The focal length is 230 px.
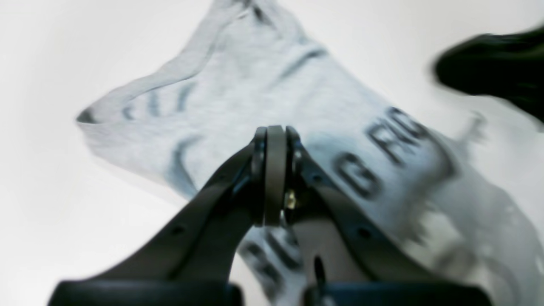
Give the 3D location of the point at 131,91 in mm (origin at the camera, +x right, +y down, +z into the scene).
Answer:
(-130, -57, 206)

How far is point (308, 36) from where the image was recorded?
0.717 ft

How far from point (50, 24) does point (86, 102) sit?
0.305 feet

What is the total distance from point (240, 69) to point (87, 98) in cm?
13.8

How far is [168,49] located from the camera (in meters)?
0.22

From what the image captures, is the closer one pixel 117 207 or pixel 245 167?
pixel 245 167

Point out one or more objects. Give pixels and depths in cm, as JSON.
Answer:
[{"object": "T-shirt", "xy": [254, 97], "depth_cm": 20.2}]

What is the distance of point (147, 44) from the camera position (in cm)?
22.1

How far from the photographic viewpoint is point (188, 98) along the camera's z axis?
0.20m

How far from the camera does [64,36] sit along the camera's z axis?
21.4cm

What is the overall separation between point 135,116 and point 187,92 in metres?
0.05

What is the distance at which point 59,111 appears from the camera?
19.7 centimetres

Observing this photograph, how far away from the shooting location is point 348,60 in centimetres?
21.7

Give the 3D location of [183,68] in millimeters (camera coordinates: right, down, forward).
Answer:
(-86, -81, 214)

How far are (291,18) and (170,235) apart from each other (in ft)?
0.74

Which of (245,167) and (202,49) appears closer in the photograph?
(245,167)

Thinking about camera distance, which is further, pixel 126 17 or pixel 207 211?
pixel 126 17

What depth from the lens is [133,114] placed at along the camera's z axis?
20.1cm
